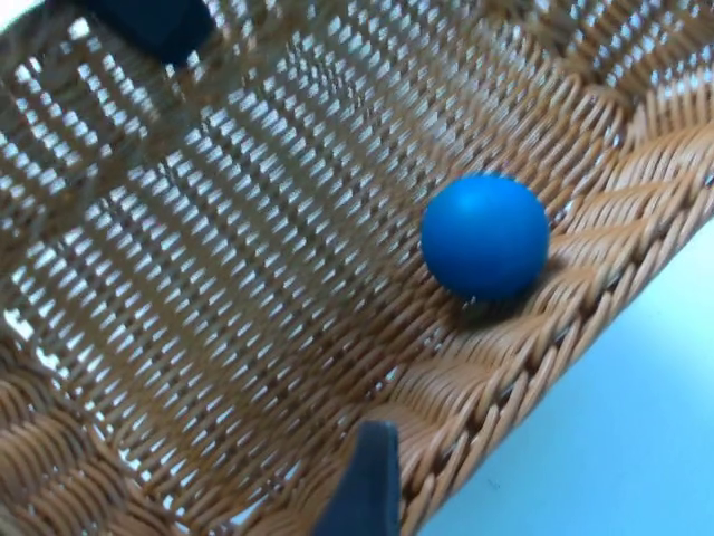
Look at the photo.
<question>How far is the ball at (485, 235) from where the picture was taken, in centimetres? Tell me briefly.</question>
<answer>Estimated at 23.3 cm.</answer>
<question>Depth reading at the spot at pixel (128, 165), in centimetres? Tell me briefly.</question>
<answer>Somewhere near 26.0 cm.</answer>
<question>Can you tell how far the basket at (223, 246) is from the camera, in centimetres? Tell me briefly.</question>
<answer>Roughly 26.8 cm from the viewpoint.</answer>
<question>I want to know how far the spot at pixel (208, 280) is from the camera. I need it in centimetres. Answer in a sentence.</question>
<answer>I'd say 26.4 cm.</answer>
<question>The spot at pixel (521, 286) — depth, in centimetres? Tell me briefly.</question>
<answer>Somewhere near 24.1 cm.</answer>
